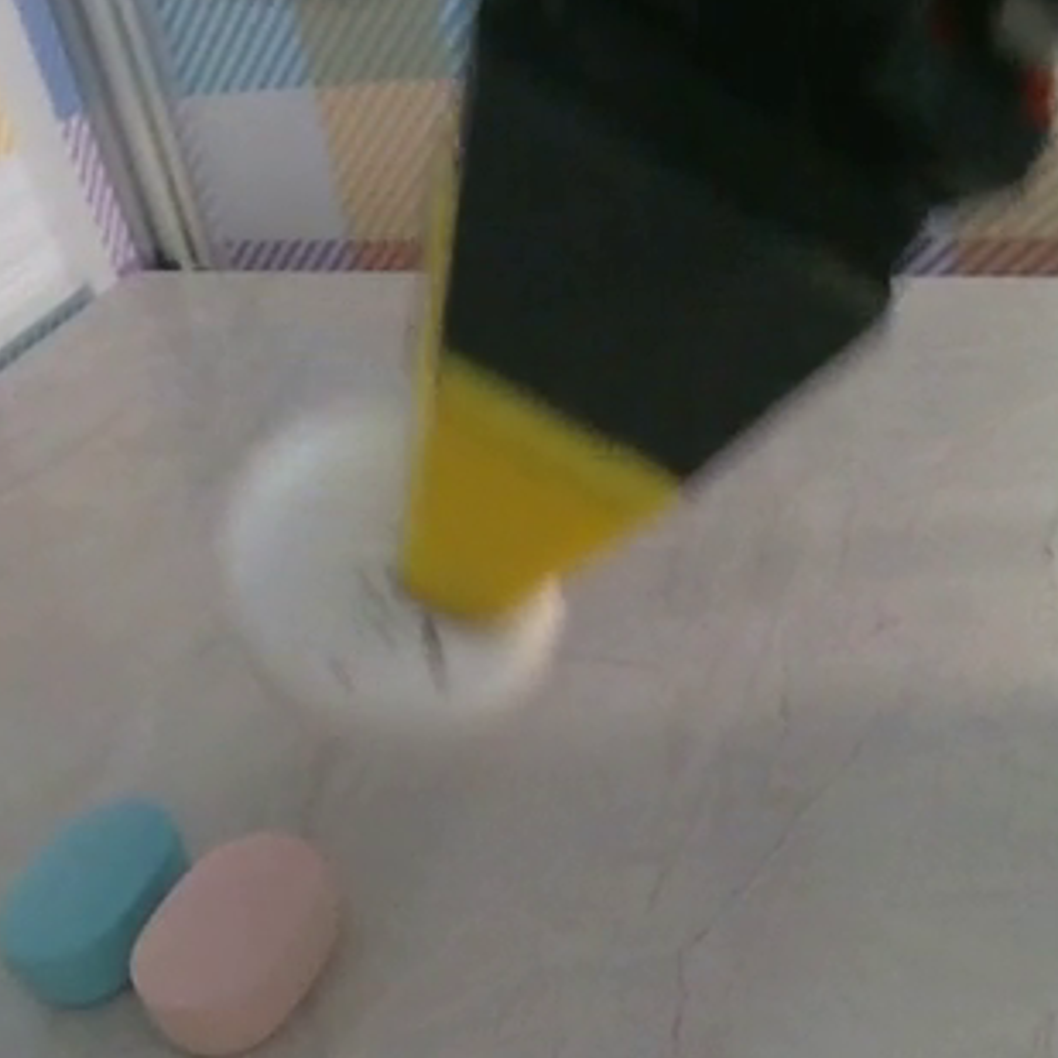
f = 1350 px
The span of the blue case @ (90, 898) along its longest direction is 6cm.
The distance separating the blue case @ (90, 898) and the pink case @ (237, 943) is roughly 5cm.
